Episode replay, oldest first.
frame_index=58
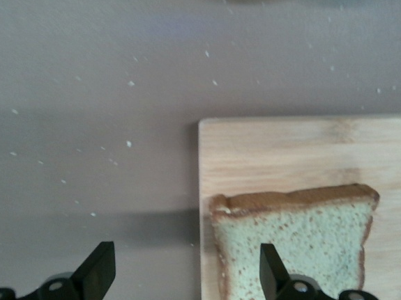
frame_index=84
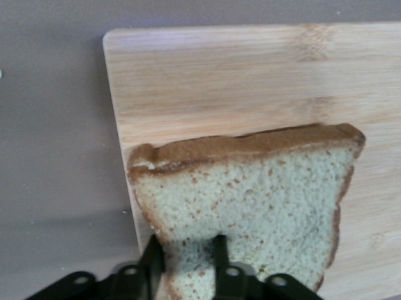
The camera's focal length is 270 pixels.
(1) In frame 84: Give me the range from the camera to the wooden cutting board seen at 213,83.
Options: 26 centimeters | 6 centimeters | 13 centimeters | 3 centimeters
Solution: 13 centimeters
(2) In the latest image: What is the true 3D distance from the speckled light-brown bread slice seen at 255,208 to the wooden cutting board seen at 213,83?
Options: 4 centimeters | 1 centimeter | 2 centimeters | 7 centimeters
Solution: 7 centimeters
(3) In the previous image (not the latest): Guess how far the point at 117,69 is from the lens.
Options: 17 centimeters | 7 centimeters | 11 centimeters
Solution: 17 centimeters
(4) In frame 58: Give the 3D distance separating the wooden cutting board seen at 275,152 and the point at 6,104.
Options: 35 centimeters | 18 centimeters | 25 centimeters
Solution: 18 centimeters
